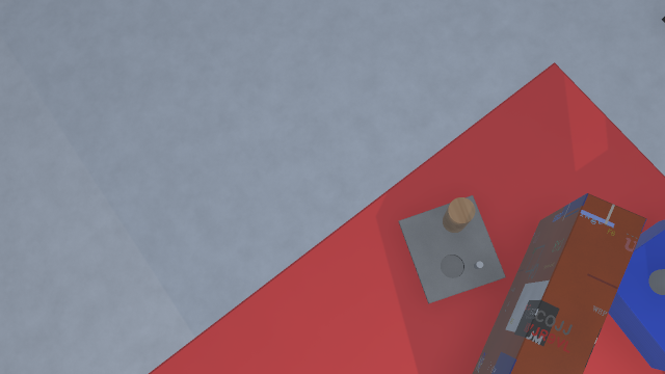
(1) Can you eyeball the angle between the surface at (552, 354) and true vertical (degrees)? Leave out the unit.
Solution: 90
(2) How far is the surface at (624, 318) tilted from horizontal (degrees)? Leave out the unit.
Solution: 90
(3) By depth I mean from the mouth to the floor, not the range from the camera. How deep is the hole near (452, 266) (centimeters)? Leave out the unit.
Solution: 0.5
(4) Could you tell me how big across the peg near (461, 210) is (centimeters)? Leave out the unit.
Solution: 2.1
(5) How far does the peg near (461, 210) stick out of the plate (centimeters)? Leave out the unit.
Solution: 6.1
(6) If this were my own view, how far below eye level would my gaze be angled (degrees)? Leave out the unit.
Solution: 76
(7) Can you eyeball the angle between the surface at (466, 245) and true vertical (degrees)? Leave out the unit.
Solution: 90
